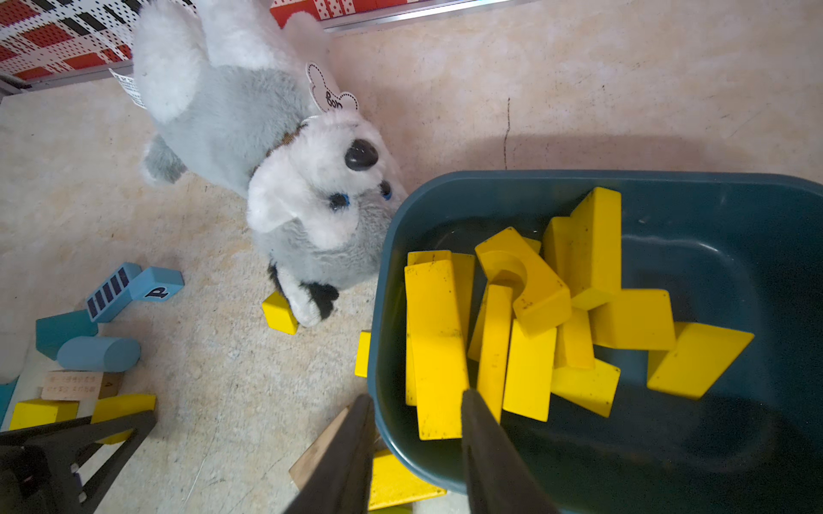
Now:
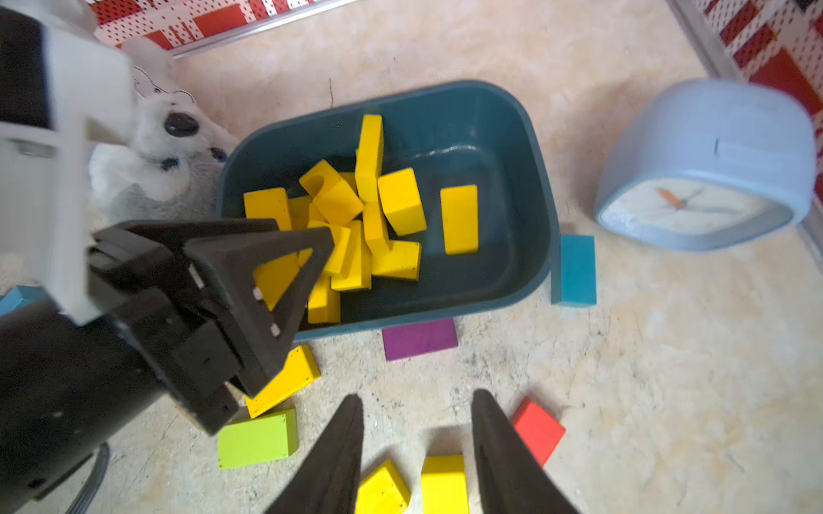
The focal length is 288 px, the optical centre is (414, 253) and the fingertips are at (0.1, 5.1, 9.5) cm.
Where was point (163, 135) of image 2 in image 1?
[341, 169]
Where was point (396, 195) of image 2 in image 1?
[638, 325]
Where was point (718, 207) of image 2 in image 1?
out of view
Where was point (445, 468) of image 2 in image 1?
out of view
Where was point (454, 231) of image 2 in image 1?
[676, 370]
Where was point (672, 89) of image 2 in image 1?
out of view
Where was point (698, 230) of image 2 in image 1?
out of view
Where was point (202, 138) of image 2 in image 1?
[377, 173]
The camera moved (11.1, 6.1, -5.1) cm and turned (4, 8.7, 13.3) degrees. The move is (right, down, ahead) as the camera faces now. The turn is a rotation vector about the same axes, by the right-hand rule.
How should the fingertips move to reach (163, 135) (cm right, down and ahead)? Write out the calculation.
In image 1: (341, 169)
Lens distortion: small
With the camera's turn undone = (341, 169) rotated by (-4, -8.7, -13.3) degrees = (278, 211)
Parallax in x = 278 − 163 = 115 px
Pixels from centre = 278 − 414 = -136 px
Depth = (focal length × move right − pixels from centre × move ahead) / parallax = (288 × 11.1 − (-136) × (-5.1)) / 115 = (3196.8 − 693.6) / 115 = 2503.2 / 115 = 21.8 cm
Right of the camera ≈ -19.0 cm
Down from the camera ≈ -8.3 cm
From the fingertips = (right, down, depth) − fingertips = (-19.0, -8.3, 21.8) − (0.1, 5.1, 9.5) = (-19.1, -13.4, 12.3) cm
Between the fingers? no
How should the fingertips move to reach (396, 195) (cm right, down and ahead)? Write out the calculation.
In image 1: (638, 325)
Lens distortion: small
With the camera's turn undone = (638, 325) rotated by (-4, -8.7, -13.3) degrees = (589, 294)
Parallax in x = 589 − 396 = 193 px
Pixels from centre = 589 − 414 = 175 px
Depth = (focal length × move right − pixels from centre × move ahead) / parallax = (288 × 11.1 − 175 × (-5.1)) / 193 = (3196.8 − (-892.5)) / 193 = 4089.3 / 193 = 21.2 cm
Right of the camera ≈ -1.3 cm
Down from the camera ≈ -3.9 cm
From the fingertips = (right, down, depth) − fingertips = (-1.3, -3.9, 21.2) − (0.1, 5.1, 9.5) = (-1.4, -9.0, 11.7) cm
Between the fingers? no
